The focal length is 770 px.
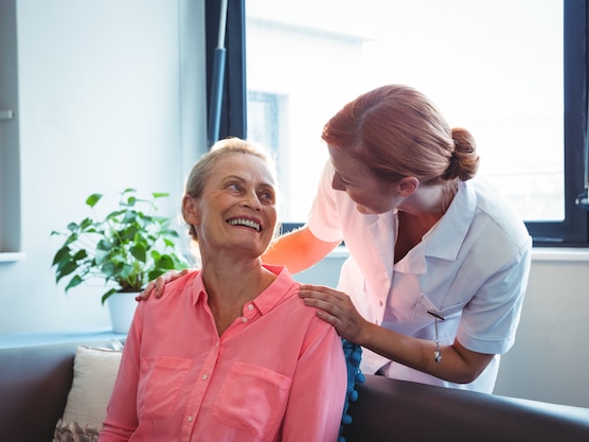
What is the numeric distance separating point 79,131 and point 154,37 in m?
0.57

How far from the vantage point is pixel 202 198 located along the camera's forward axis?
5.33 ft

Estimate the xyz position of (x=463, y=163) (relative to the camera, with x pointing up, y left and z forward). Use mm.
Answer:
(110, -325, 1466)

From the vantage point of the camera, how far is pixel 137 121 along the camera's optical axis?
121 inches

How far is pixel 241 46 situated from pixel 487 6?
1154 millimetres

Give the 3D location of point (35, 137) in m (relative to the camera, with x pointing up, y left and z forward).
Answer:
(0.29, 0.90, 2.67)

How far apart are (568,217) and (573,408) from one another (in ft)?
3.91

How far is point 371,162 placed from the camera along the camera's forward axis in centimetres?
142

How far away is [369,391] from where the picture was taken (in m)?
1.55

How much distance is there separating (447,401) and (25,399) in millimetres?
1045

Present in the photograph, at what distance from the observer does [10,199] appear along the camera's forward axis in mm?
2651

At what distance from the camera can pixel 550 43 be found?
2.36 meters

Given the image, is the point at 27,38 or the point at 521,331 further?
the point at 27,38

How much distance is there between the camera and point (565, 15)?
2.32m

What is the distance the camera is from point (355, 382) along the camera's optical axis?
1.57 m

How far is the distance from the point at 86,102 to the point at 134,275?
2.45 feet

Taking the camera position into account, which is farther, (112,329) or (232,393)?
(112,329)

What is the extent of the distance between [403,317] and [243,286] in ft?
1.23

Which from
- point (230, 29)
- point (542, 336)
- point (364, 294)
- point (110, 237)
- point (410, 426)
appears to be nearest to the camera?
point (410, 426)

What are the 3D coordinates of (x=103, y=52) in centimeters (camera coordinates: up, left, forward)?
(64, 73, 294)

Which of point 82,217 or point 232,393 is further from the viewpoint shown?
point 82,217

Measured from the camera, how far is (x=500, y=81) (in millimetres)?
2477

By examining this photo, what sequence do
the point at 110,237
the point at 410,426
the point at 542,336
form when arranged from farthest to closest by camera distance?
the point at 110,237 → the point at 542,336 → the point at 410,426
